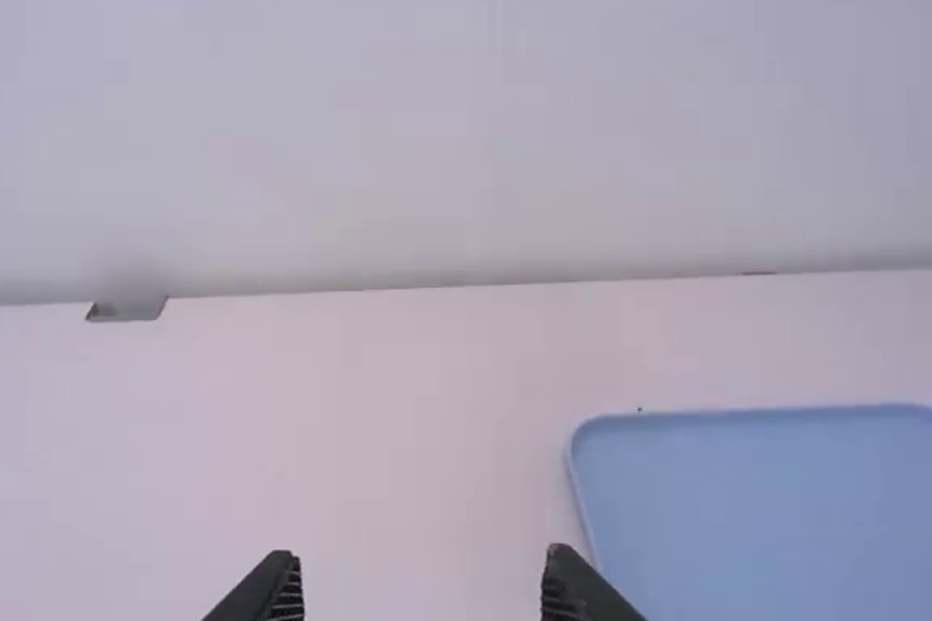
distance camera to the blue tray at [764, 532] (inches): 14
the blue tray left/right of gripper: right
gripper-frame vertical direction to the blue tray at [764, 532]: down
